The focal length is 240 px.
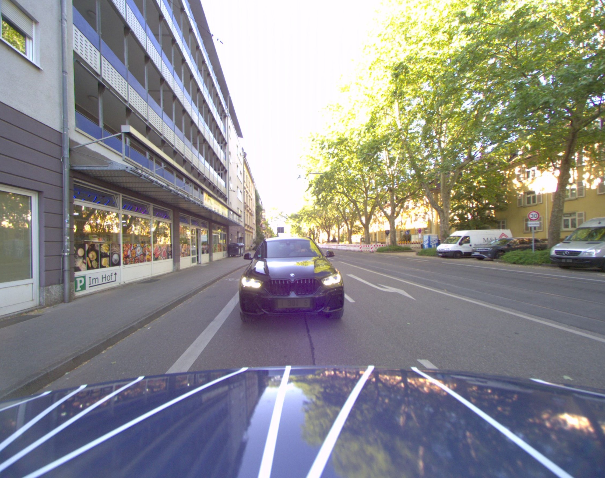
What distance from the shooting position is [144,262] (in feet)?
29.5

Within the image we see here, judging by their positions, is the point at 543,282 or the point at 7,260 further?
the point at 543,282

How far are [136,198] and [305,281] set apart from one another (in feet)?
24.7

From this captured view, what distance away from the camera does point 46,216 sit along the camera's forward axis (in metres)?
4.96

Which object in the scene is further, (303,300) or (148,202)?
(148,202)

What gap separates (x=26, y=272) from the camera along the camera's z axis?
4.59 m

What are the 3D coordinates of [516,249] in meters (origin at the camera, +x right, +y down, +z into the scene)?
(14.90, 0.79, 18.10)

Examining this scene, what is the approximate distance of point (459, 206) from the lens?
31783 mm

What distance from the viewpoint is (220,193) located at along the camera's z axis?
74.6 ft

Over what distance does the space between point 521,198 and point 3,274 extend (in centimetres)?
4014

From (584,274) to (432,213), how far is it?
116 feet

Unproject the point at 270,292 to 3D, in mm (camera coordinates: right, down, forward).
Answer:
(-555, 912, 4146)

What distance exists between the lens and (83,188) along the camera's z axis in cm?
613

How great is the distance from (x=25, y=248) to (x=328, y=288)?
604 centimetres

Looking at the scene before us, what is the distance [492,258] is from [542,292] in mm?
12338

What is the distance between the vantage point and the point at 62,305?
518 cm

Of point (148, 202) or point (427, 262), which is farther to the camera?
point (427, 262)

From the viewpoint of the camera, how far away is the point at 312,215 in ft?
243

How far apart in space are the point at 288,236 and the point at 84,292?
3342 centimetres

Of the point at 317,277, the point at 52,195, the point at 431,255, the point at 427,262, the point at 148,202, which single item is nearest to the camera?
the point at 317,277

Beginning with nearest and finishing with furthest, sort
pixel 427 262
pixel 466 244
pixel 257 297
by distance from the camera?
pixel 257 297, pixel 427 262, pixel 466 244

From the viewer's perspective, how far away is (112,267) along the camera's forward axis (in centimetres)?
720

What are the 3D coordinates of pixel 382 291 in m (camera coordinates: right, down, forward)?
(2.56, 1.70, 8.03)
